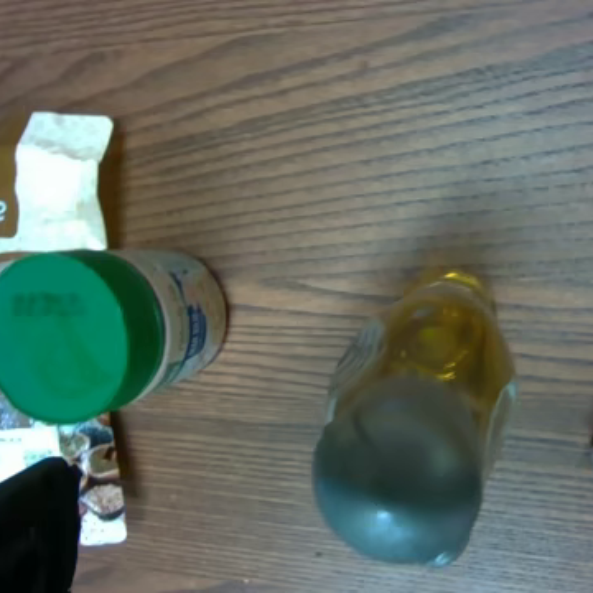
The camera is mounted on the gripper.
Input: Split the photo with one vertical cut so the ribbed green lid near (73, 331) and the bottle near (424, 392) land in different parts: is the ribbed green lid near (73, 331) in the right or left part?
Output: left
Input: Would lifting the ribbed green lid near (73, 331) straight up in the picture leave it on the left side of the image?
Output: yes
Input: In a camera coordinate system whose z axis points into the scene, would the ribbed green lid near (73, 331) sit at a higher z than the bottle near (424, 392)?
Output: yes
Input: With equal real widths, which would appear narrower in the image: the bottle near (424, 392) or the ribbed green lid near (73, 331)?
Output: the ribbed green lid
